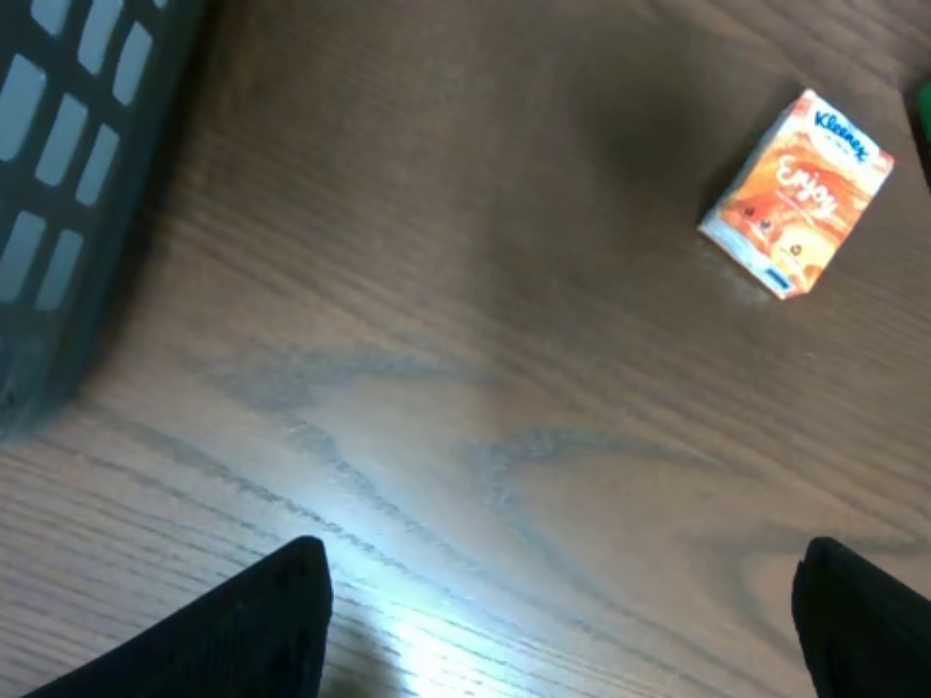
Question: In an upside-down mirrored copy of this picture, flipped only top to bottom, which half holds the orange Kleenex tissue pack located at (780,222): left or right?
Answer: Right.

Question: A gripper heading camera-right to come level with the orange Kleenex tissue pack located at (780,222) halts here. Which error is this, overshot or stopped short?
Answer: Stopped short.

